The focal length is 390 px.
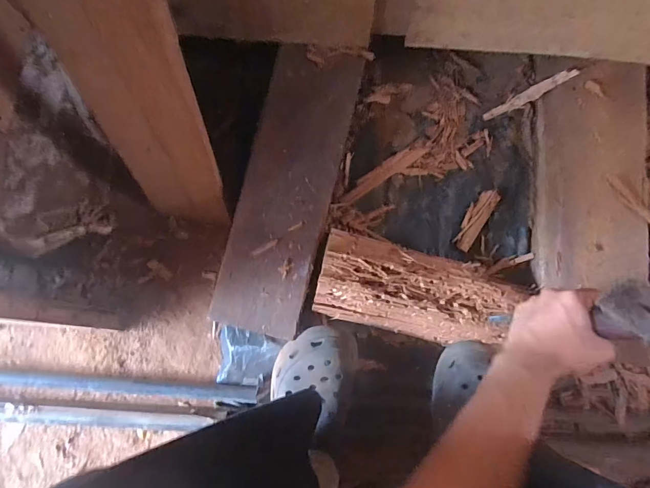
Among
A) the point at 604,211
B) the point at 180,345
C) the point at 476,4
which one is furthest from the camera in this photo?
the point at 180,345

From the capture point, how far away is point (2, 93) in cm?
48.0

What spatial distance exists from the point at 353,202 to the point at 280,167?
121mm

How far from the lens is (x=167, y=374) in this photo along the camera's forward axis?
59.0cm

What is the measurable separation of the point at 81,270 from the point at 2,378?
0.648ft

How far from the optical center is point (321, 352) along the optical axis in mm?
469

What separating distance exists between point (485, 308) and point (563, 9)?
0.354 meters

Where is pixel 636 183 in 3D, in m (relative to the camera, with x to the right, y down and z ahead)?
(0.401, -0.077, 0.496)

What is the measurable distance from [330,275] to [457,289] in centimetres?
16.7

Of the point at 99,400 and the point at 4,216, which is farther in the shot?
the point at 99,400

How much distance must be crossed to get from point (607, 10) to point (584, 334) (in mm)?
352

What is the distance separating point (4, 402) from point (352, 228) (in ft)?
1.899

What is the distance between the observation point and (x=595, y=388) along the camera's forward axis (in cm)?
52.8

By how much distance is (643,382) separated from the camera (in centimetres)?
51.6

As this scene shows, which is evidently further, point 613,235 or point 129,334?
point 129,334

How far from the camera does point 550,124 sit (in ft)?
1.731

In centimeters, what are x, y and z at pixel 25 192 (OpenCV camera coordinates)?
(-40.7, -6.9, 52.5)

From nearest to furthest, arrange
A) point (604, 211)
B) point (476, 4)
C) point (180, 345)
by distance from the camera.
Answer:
point (476, 4), point (604, 211), point (180, 345)

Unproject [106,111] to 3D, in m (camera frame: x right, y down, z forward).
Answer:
(-0.231, -0.140, 0.409)

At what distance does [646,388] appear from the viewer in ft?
1.691

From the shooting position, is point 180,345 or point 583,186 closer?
point 583,186

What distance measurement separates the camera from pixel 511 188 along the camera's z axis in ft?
1.852

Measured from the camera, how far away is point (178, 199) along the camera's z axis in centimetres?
55.1
